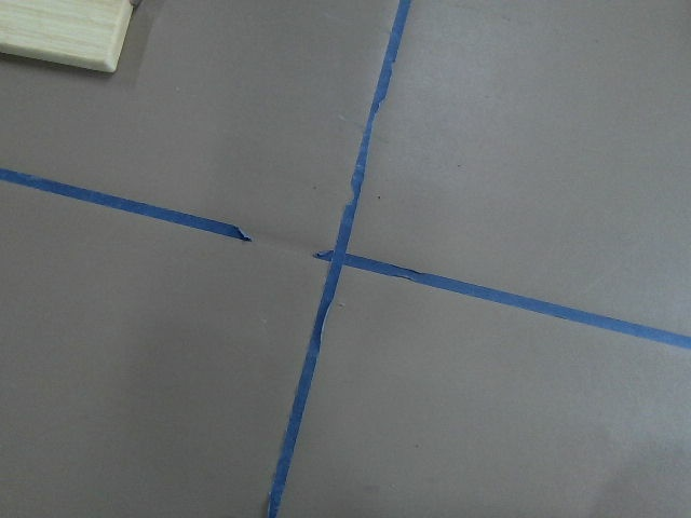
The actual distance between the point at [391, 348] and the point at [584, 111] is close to 26.5 cm.
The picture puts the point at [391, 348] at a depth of 40.5 cm.
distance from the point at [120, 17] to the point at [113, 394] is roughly 31.0 cm
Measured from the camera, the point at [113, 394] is 39.4 cm away.
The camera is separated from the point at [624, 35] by 44.4 cm.
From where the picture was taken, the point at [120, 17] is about 41.6 cm away.
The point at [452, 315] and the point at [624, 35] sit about 29.7 cm from each other.
